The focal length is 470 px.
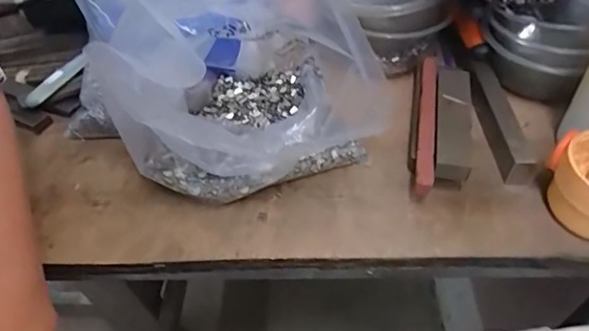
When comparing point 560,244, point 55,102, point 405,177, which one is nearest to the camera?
point 560,244

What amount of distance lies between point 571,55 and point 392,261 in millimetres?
208

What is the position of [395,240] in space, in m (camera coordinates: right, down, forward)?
(0.068, 0.051, 0.318)

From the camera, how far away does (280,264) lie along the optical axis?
31.8cm

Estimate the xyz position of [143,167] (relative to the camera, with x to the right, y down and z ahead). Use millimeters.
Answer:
(-110, 2, 343)

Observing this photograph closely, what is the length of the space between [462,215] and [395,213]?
0.047m

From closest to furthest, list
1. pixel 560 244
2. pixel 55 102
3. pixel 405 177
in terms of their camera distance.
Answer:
pixel 560 244 < pixel 405 177 < pixel 55 102

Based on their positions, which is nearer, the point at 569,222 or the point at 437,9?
the point at 569,222

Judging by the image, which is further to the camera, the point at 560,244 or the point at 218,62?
the point at 218,62

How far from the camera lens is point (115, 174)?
0.369 meters

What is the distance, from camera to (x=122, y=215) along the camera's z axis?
343mm

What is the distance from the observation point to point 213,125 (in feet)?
1.175

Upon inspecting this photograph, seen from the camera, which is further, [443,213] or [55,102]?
[55,102]

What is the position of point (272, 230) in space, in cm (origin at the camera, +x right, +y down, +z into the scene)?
(-1.6, 4.5, 32.9)

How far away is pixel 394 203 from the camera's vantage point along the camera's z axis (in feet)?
1.117

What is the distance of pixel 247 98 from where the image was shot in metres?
0.382

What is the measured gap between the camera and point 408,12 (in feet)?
1.222

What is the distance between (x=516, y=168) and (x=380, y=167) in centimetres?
9.7

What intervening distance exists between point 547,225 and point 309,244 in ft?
0.536

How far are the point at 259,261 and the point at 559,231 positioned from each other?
0.205m

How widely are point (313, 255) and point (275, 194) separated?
59mm

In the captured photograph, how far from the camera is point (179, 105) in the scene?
37.0 centimetres

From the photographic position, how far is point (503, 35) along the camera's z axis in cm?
38.0
